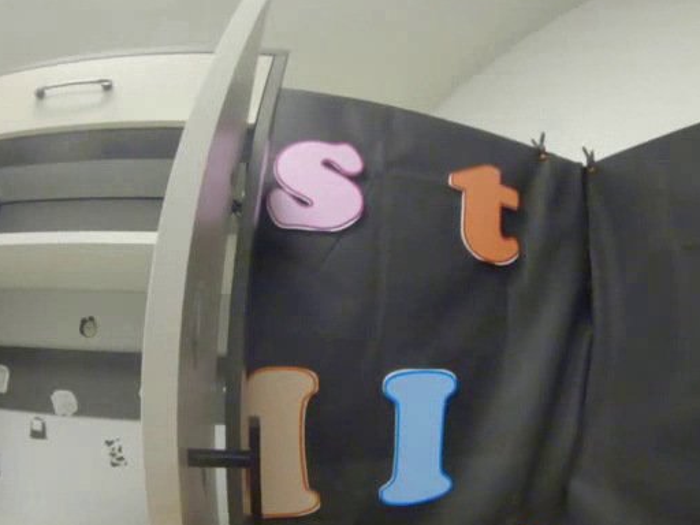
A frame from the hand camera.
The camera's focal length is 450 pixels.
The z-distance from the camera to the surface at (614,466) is 0.69 meters.
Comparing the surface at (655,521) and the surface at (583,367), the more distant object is the surface at (583,367).
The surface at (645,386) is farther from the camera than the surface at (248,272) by 0.26 meters.
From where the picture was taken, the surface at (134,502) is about 0.58 meters away.
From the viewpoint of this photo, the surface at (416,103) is 2.45 meters away.
